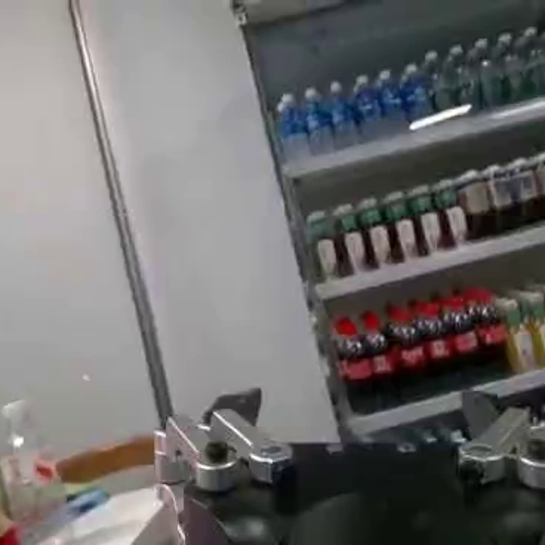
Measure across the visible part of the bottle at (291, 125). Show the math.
True size ~ 18.1 cm
Endpoints: (286, 94), (297, 159)
Apparent size = sqrt((297 - 286)**2 + (159 - 94)**2) = 66 px
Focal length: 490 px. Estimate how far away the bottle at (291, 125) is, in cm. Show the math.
Depth = focal length * true size / apparent size = 490 * 18.1 / 66 = 134.4 cm
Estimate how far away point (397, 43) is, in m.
1.53
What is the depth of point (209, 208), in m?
1.86
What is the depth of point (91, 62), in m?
1.86
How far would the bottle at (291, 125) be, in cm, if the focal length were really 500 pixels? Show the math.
Depth = focal length * true size / apparent size = 500 * 18.1 / 66 = 137.1 cm
